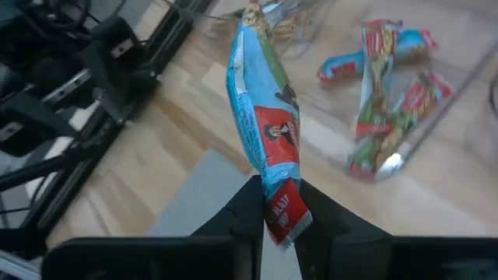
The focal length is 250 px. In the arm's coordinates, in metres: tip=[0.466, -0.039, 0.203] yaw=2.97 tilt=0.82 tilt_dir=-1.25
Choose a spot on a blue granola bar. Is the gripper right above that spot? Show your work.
Blue granola bar: pixel (260, 117)
Where the gripper would land: (273, 183)
Error right in the picture ≈ 0.005 m (as if seen from straight overhead; perspective puts the point's pixel left of the landing spot)
Error up in the picture ≈ 0.019 m
Picture right, in the arm's axes = (cos(yaw), sin(yaw)) = (cos(2.97), sin(2.97)) = (-0.985, 0.171)
Picture up, in the arm's axes = (-sin(yaw), cos(yaw)) = (-0.171, -0.985)
Move = error right · picture right + error up · picture up = 0.005 · (-0.985, 0.171) + 0.019 · (-0.171, -0.985) = (-0.008, -0.018) m
Goal = tip + move = (0.466, -0.039) + (-0.008, -0.018) = (0.458, -0.057) m
Distance to move = √((-0.008)² + (-0.018)²) = 0.01970 m
Lined up (within 0.02 m)? 0.01970 < 0.02, so yes
